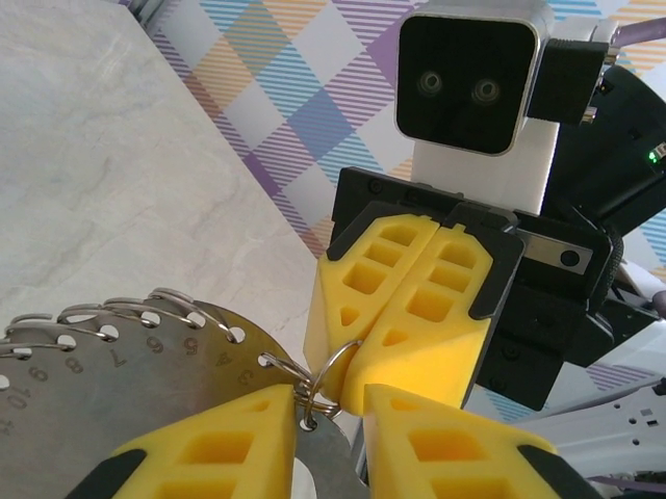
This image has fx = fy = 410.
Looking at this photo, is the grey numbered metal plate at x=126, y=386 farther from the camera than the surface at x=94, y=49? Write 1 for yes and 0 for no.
0
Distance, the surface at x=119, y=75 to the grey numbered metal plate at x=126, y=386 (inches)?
It's about 22.9 inches.
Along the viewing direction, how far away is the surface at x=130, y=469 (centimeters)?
Roughly 5.9 centimeters from the viewpoint.
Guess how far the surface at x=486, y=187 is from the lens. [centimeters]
Around 15.9 centimeters.
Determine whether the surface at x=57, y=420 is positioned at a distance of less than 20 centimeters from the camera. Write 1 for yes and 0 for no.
1
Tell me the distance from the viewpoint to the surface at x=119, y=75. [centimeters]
I'd estimate 54.8 centimeters.
